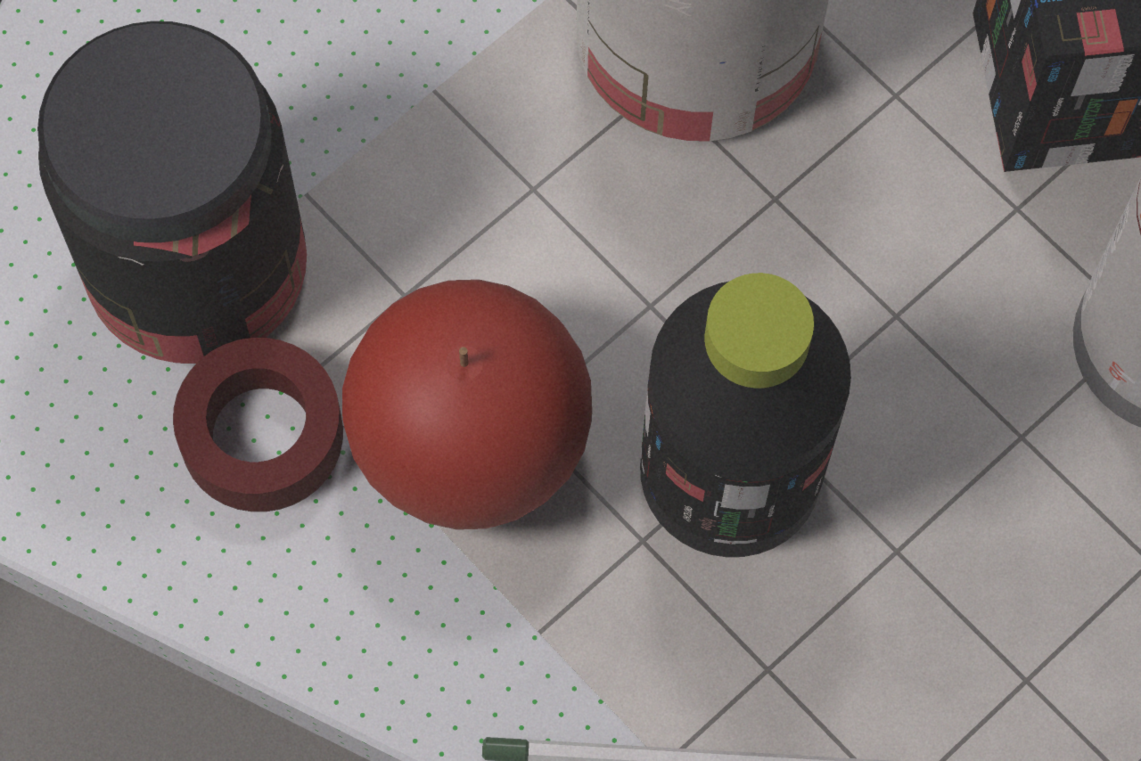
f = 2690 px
- Pixel (790, 734) — depth? Tell me briefly.
- Close to 84.5cm.
- Pixel (135, 150) — depth? Tell me briefly.
- Close to 79.3cm.
- The jar located at (172, 189) — depth? Tell me briefly.
- Close to 78.8cm.
- The bottle located at (742, 414) — depth? Tell me briefly.
- Close to 77.0cm.
- Pixel (40, 200) — depth? Tell me briefly.
- Close to 90.9cm.
- Pixel (828, 748) — depth? Tell me briefly.
- Close to 84.4cm.
- Tell me if pixel (166, 258) is nearer to the camera than 50cm.
- no
